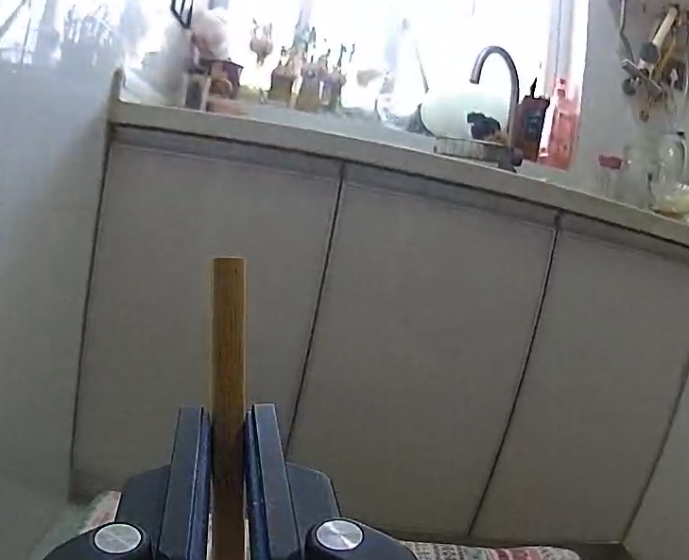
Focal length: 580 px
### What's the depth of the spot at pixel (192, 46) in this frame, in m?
1.396 meters.

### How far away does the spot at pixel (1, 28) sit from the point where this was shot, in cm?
49.1 centimeters.

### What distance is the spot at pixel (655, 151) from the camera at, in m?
1.512 meters.

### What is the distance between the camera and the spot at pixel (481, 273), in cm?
100.8 centimeters.

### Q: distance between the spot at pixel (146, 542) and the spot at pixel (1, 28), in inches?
24.0 inches.

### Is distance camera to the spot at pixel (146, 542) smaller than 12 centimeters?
Yep.

